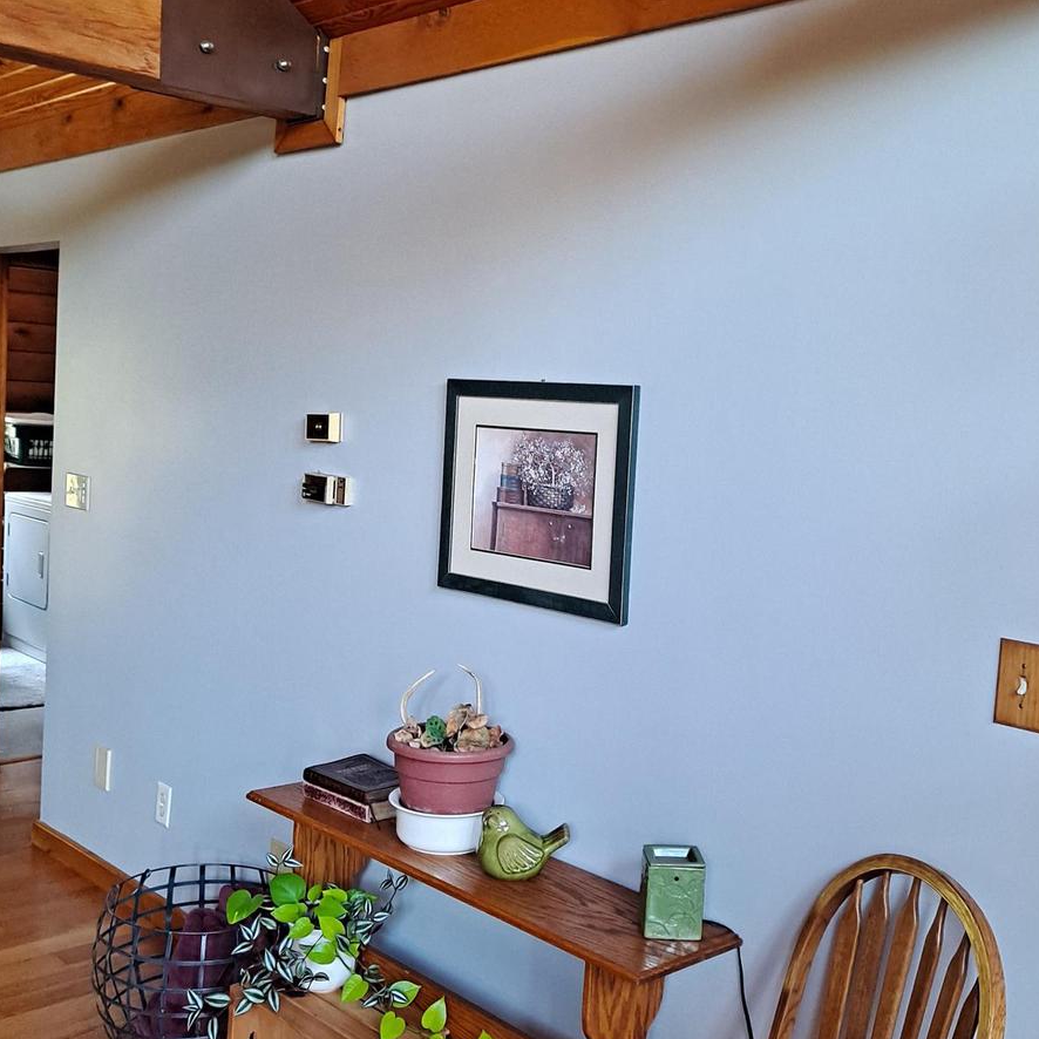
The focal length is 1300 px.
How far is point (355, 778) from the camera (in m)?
2.960
